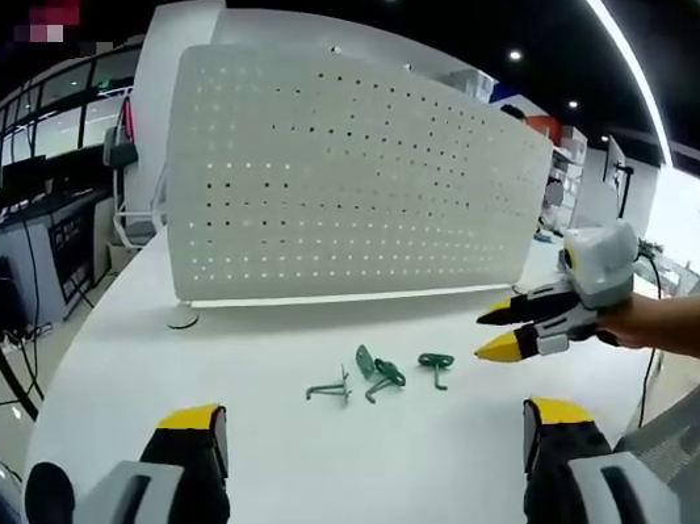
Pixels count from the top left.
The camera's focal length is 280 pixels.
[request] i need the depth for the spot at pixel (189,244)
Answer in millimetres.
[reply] 336
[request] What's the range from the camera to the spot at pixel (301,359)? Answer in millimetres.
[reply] 308
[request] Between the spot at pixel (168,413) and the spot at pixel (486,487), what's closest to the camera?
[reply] spot at pixel (486,487)
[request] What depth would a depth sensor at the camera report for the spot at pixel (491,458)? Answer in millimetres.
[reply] 186
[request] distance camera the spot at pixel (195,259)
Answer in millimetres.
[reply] 346
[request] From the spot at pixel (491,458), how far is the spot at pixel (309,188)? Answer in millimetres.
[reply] 382
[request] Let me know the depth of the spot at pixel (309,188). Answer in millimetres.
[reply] 362
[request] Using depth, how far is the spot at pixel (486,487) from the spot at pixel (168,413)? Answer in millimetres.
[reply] 302
